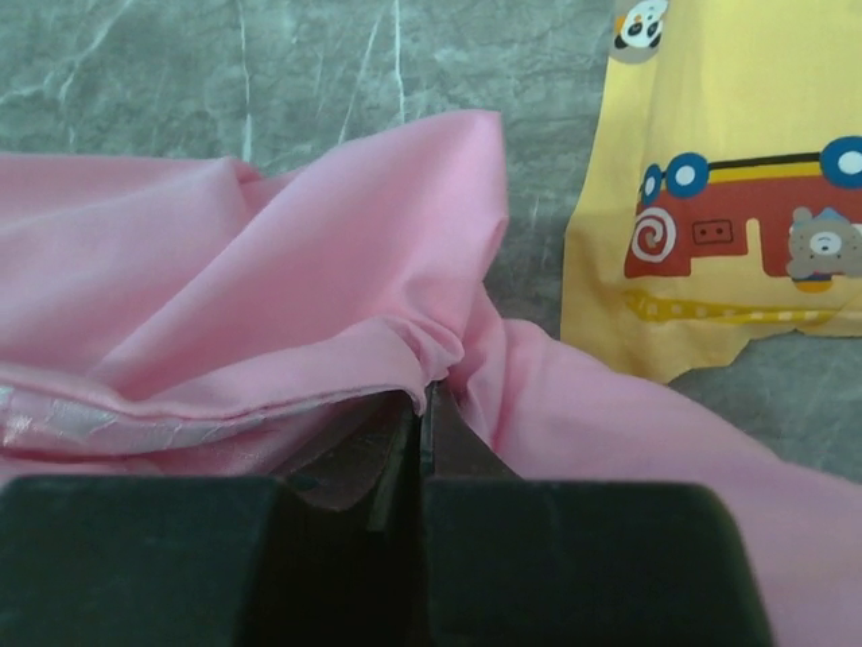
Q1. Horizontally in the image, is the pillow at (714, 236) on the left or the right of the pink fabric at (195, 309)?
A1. Right

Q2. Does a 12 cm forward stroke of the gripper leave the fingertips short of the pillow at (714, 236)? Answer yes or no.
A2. No

